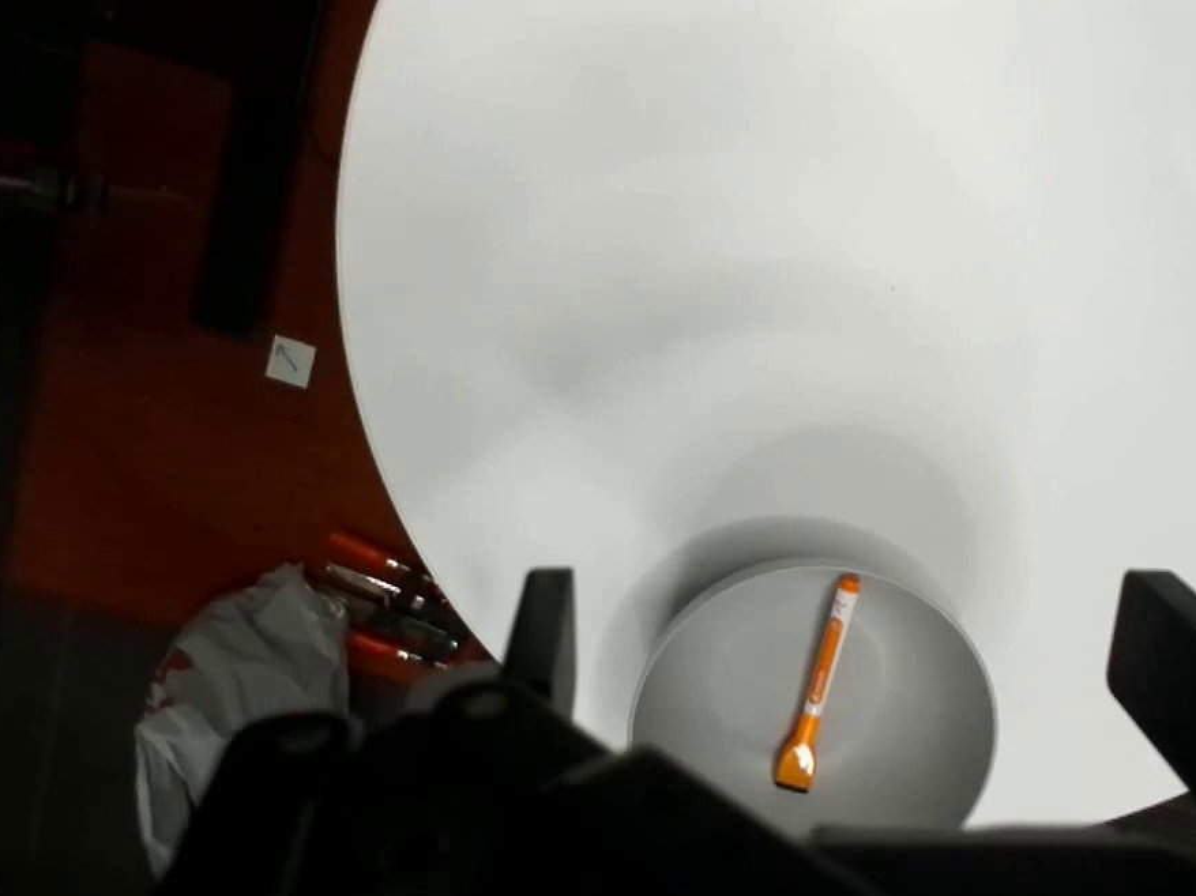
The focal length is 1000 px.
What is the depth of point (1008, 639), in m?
0.524
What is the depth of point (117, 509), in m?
1.250
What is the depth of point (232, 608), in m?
1.239
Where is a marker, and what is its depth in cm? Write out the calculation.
Position in the image: (823, 667)
Endpoints: (790, 789), (843, 577)
Size in pixels = √((843 − 790)² + (789 − 577)²) = 219 px
True size ≈ 11.2 cm
Depth = focal length × true size / size in pixels = 1000 × 11.2 / 219 = 51.1 cm
